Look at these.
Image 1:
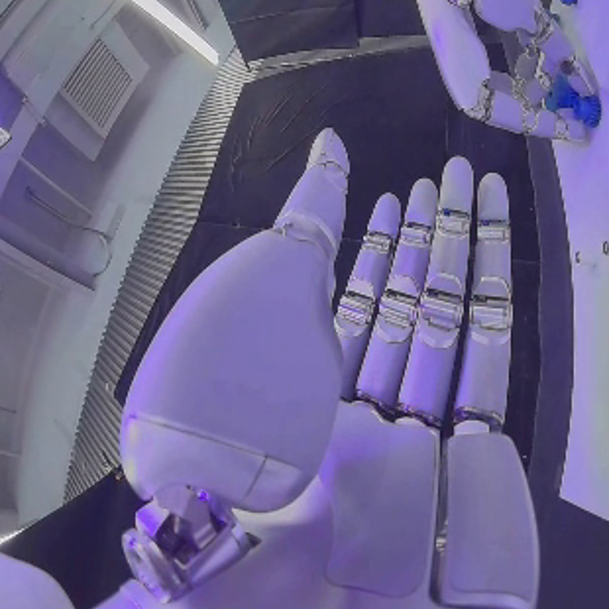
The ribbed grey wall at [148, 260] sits 1.35 m from the camera.
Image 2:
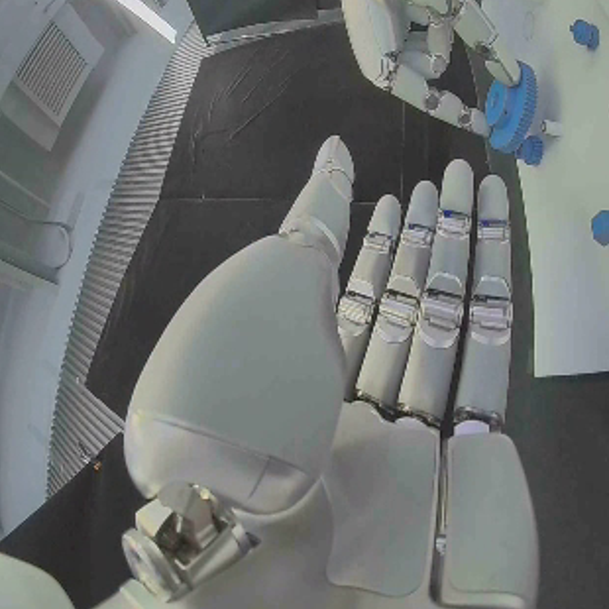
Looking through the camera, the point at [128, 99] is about 1.46 m away.
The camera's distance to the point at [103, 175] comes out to 1.37 m.
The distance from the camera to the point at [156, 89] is 1.42 m.
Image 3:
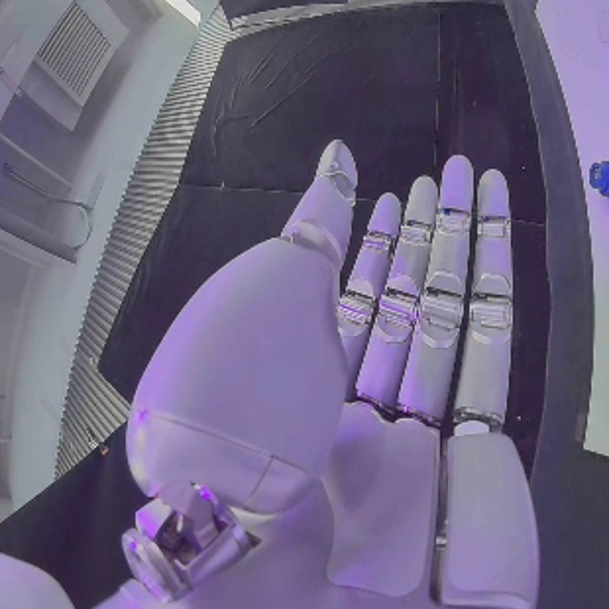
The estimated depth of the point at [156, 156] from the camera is 1.27 m.
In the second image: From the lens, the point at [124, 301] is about 1.00 m away.
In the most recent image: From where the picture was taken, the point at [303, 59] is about 0.91 m away.
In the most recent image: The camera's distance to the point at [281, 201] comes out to 0.84 m.
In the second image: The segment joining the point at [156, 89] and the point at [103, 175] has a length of 0.62 m.
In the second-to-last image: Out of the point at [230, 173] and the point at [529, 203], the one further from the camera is the point at [230, 173].
